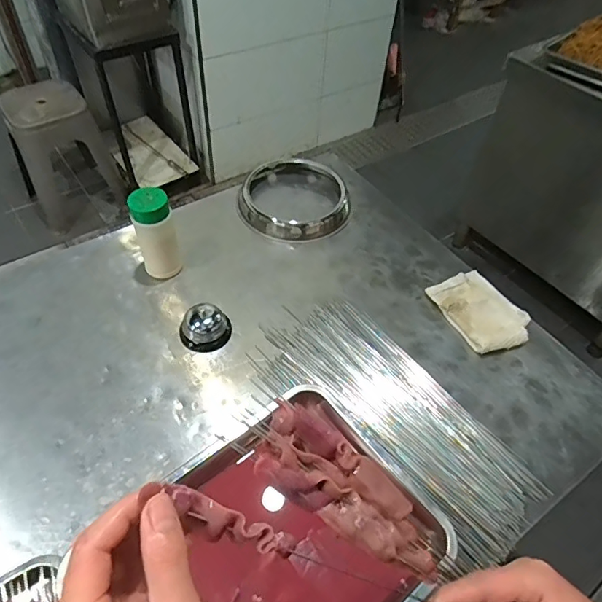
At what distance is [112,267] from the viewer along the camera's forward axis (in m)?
0.844

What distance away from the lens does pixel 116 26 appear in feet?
5.251

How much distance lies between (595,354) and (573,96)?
0.879 meters

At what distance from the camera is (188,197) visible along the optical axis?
7.191 feet

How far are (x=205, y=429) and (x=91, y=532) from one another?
45.4 cm

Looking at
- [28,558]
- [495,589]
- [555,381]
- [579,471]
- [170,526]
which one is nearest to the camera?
[170,526]

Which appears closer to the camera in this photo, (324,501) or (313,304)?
(324,501)

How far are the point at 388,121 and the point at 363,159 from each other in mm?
360

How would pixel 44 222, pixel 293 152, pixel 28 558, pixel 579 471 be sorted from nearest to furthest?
pixel 28 558, pixel 579 471, pixel 44 222, pixel 293 152

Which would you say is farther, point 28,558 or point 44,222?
point 44,222

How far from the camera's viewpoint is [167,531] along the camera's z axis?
0.242m

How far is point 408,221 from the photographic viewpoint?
0.955 metres

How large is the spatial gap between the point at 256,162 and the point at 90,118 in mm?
736

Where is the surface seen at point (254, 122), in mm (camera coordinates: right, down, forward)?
(-208, -805, 2148)

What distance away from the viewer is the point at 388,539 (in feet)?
1.115

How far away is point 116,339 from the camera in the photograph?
2.467 ft

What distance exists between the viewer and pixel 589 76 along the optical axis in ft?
4.553

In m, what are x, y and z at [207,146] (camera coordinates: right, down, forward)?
(-0.408, -0.672, 2.081)

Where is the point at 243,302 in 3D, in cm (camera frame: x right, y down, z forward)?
(-9.8, 0.2, 81.0)

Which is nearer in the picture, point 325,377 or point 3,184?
point 325,377

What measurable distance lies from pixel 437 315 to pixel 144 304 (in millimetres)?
498

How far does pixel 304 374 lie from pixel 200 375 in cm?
15.7

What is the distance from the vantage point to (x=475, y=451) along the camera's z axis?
2.164ft
